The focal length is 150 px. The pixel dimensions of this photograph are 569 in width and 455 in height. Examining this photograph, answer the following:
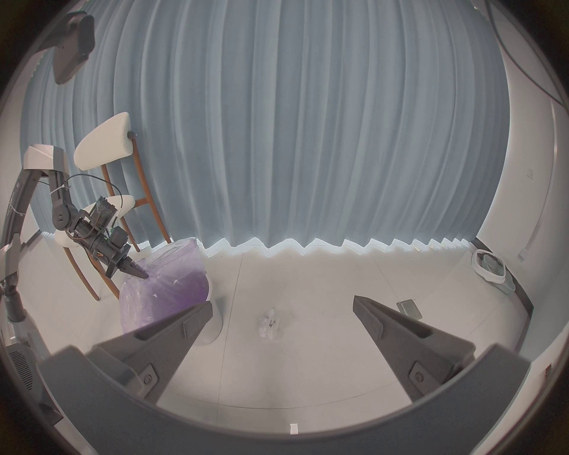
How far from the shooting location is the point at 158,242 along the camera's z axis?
0.827 metres

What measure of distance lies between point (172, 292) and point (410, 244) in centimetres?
135.3

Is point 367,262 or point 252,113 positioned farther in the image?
point 367,262

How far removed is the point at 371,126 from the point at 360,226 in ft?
1.786

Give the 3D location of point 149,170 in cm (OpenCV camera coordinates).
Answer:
(-64.7, -27.7, 56.1)

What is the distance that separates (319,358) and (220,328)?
38.0 cm

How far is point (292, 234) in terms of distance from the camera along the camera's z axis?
0.930m

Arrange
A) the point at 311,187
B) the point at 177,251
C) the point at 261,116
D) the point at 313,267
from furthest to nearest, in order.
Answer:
the point at 313,267 > the point at 311,187 > the point at 261,116 > the point at 177,251

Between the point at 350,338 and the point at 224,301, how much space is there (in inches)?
21.33

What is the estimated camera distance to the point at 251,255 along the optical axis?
2.865ft

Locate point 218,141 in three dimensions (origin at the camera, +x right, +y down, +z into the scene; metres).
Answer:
(-0.273, -0.360, 0.555)

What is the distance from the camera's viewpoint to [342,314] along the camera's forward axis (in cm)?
57.3

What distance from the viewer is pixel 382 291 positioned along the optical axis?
2.152 feet

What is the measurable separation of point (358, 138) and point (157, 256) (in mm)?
876

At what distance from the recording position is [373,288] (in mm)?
675

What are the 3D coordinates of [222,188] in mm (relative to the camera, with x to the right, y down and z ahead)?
(-283, -183, 666)

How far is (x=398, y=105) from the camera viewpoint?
0.488 meters

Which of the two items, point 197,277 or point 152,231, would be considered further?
point 152,231

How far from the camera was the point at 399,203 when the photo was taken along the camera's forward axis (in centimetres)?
77.2

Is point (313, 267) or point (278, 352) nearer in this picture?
point (278, 352)

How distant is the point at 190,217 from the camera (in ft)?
2.764

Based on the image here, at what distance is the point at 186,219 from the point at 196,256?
21.86 inches

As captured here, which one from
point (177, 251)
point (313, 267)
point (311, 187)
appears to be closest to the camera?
point (177, 251)
